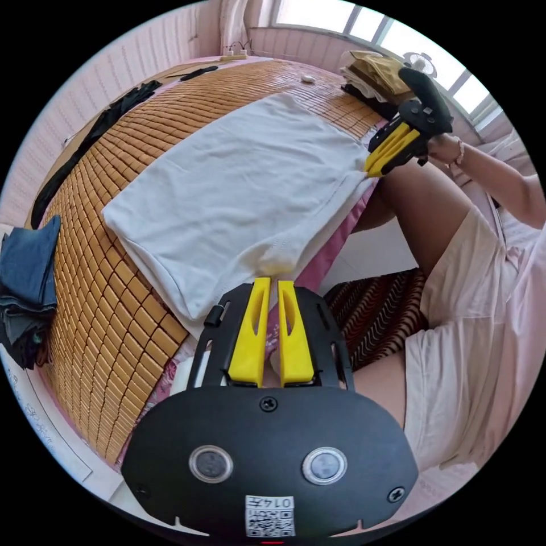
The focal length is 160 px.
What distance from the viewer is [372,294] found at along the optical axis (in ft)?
1.45

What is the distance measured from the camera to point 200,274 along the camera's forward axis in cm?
21.4

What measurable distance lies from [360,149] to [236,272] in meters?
0.42

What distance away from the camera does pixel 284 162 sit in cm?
25.6

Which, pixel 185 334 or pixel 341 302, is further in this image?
pixel 341 302

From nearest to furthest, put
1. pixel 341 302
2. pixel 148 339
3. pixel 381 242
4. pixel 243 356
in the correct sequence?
pixel 243 356 → pixel 148 339 → pixel 341 302 → pixel 381 242

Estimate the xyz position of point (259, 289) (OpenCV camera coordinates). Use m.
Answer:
(-0.010, 0.008, 0.109)

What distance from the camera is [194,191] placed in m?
0.23

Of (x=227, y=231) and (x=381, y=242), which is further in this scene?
(x=381, y=242)

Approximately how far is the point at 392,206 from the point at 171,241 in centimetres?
55.7

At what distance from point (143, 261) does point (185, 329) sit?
134 millimetres

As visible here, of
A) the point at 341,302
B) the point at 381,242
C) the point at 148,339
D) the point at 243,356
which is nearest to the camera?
the point at 243,356

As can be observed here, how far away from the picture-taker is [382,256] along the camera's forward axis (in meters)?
1.00

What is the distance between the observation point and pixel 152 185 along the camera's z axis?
233mm

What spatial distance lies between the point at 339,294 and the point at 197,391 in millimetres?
673

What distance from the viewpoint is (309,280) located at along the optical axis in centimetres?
27.6

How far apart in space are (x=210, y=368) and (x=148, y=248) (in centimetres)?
25.0

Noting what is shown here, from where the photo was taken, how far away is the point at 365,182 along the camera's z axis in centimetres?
28.6

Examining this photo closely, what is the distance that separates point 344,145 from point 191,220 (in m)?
0.38

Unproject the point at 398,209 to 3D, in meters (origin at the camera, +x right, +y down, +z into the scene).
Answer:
(0.345, -0.193, 0.342)

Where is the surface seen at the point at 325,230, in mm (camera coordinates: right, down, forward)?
(87, -81, 259)

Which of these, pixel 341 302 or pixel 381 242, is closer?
pixel 341 302

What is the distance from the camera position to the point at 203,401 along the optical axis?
0.04 metres
